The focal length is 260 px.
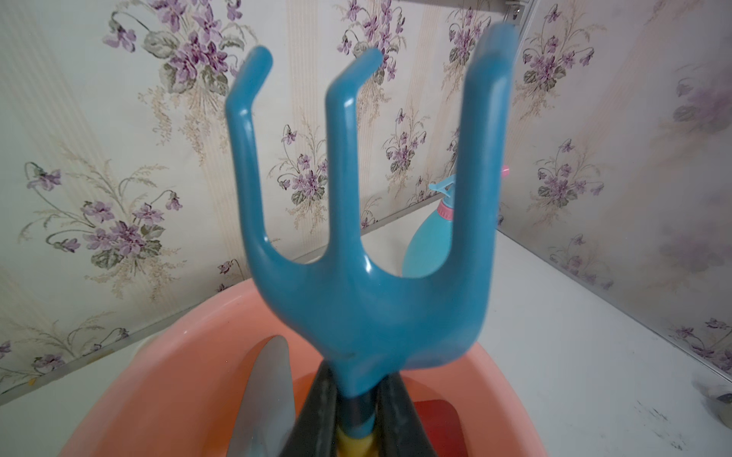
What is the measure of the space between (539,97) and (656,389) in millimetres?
488

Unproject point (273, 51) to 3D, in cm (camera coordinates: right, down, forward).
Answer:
(-9.4, -17.4, 27.5)

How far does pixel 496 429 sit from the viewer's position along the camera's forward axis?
144mm

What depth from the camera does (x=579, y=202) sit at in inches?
20.83

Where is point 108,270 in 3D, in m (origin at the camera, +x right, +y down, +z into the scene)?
(-0.282, 0.047, 0.287)

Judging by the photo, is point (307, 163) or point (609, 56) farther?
point (609, 56)

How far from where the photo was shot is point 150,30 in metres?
0.212

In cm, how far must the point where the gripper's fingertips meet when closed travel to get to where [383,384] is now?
2.6

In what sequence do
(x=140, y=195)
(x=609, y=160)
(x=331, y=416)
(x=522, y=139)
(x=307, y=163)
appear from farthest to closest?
(x=522, y=139) → (x=609, y=160) → (x=307, y=163) → (x=140, y=195) → (x=331, y=416)

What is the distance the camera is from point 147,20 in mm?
208

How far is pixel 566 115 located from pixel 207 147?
2.046 feet

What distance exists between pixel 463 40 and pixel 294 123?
0.349m

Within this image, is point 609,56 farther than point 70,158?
Yes

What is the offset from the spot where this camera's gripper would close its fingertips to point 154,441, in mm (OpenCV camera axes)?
(-107, 54, 37)

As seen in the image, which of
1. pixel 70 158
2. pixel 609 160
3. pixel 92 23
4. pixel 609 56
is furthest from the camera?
pixel 609 160

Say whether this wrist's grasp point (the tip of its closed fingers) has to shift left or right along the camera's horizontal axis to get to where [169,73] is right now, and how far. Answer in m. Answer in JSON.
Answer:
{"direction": "left", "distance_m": 0.173}

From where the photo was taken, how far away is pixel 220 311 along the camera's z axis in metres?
0.161

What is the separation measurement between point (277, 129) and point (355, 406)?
317 mm

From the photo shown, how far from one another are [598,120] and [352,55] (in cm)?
47.0

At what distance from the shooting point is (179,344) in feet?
0.479

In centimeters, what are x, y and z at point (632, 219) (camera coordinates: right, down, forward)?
(50.5, -1.1, 47.6)

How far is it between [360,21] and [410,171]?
28.7 centimetres

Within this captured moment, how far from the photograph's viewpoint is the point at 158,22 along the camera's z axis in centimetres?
21.2

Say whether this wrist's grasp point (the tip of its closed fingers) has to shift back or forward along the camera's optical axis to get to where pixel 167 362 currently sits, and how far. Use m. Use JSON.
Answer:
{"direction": "forward", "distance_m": 0.045}

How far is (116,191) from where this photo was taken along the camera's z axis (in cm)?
25.3

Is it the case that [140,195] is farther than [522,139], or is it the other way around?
[522,139]

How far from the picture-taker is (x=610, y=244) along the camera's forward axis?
51.0cm
